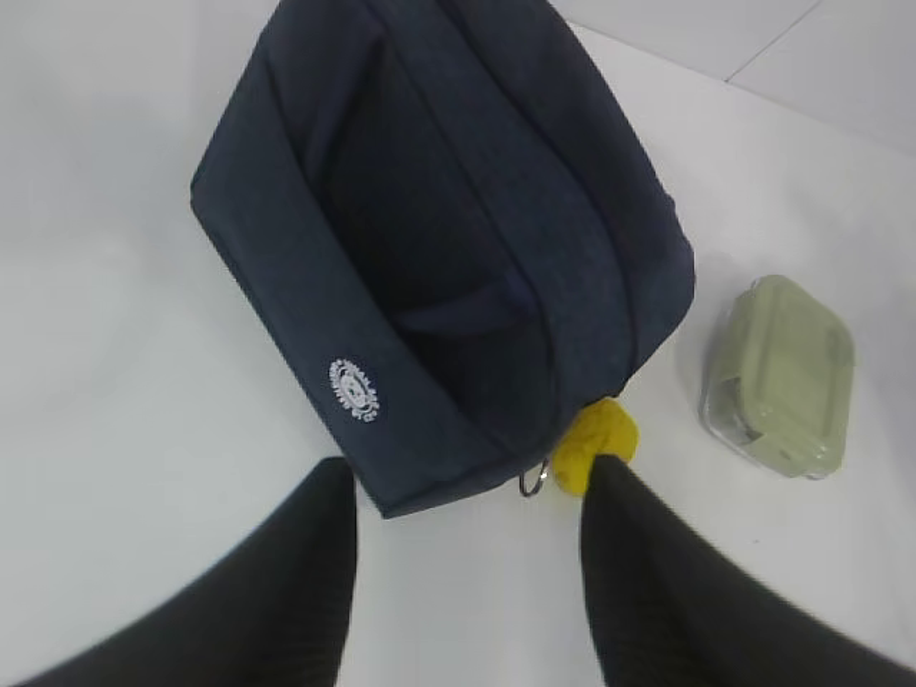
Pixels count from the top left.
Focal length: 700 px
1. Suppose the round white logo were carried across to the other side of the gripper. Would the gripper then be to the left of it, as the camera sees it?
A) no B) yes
B)
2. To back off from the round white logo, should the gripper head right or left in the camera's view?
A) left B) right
B)
